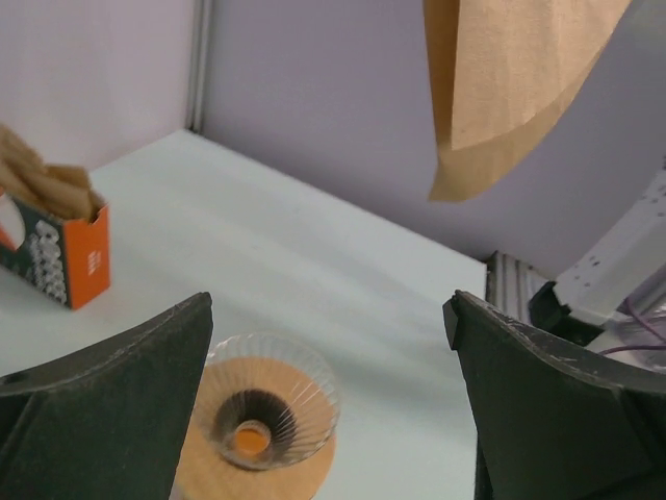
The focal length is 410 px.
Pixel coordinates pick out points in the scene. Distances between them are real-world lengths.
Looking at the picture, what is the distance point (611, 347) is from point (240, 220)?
2.293 ft

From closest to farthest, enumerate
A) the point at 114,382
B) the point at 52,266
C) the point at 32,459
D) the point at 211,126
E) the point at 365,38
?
the point at 32,459, the point at 114,382, the point at 52,266, the point at 365,38, the point at 211,126

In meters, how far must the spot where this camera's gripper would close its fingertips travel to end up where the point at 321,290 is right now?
0.478

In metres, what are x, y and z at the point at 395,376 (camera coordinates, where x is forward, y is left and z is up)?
(0.543, -0.079, -0.165)

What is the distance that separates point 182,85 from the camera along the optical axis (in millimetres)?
842

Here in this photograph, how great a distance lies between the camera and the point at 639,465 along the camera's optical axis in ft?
0.201

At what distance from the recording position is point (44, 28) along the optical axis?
52.1 centimetres

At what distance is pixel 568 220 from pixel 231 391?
738 millimetres

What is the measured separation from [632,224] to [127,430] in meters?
0.525

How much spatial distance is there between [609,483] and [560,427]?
12mm

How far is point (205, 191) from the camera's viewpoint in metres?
0.731

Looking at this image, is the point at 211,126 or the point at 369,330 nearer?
the point at 369,330

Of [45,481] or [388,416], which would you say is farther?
[388,416]

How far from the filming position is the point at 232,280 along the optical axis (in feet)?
1.924

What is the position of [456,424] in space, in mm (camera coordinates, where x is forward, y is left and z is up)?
(513, -152, -217)

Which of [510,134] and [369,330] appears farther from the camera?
[369,330]

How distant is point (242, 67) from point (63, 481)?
883 mm

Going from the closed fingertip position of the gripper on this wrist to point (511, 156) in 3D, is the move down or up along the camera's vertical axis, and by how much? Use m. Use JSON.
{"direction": "up", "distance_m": 0.054}

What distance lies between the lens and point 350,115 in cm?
81.5

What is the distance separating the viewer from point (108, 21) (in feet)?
1.997

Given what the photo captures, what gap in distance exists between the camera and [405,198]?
34.29 inches

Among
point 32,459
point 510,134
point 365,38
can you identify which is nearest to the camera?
point 32,459

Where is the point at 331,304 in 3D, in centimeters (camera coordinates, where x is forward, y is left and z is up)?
(60.8, 0.8, -7.7)

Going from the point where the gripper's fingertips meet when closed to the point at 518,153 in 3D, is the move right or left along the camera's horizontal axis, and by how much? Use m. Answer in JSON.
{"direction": "right", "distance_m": 0.072}

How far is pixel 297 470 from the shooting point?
10.86 inches

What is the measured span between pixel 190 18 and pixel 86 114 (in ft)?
0.960

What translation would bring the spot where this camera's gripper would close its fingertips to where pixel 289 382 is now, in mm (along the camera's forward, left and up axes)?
(175, 36, -86)
